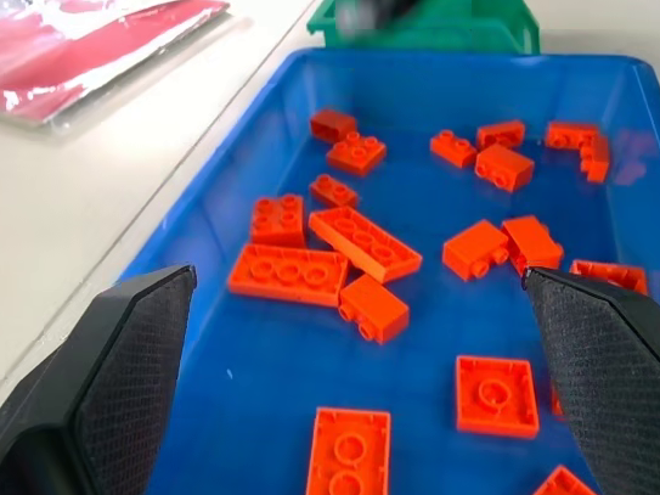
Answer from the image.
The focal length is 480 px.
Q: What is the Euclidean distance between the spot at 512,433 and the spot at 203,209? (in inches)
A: About 7 in, straight-line.
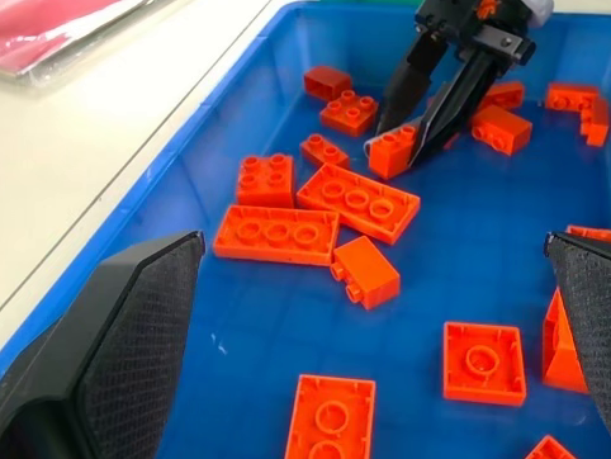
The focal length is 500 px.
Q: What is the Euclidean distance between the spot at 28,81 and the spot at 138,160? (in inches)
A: About 7 in, straight-line.
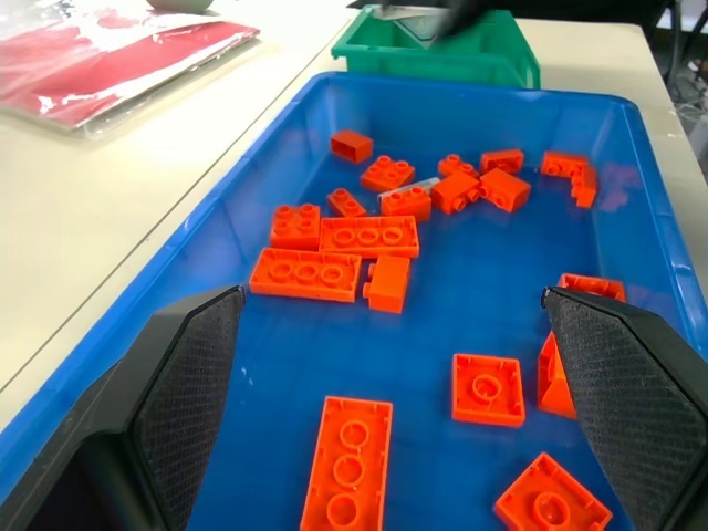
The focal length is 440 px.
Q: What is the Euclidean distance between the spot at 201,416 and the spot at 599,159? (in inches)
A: About 12 in, straight-line.
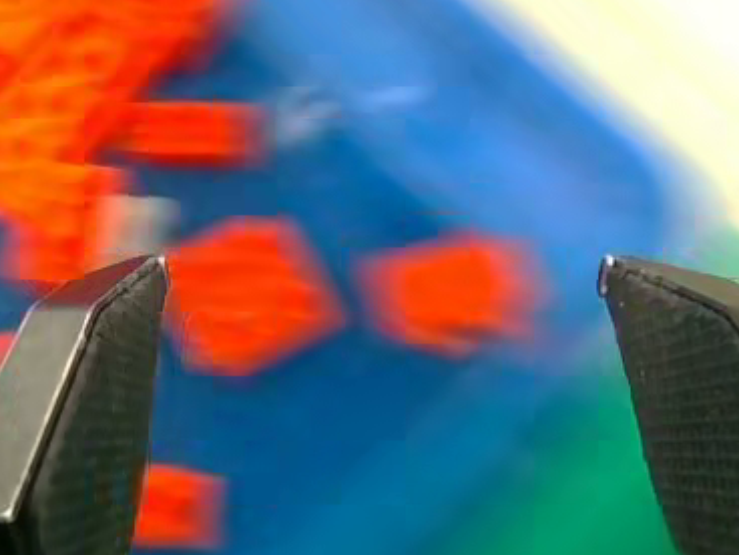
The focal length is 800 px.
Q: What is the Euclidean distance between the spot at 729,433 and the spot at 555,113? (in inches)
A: About 6 in, straight-line.
